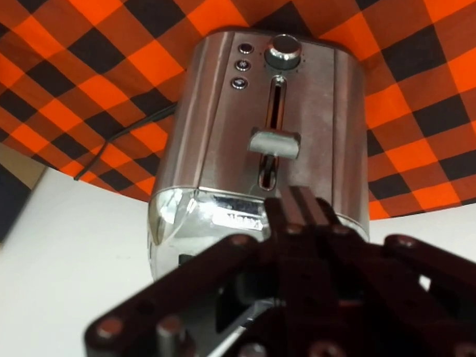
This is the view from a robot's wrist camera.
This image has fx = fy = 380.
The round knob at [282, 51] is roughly 0.026 m across.
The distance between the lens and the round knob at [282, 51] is 0.278 m.
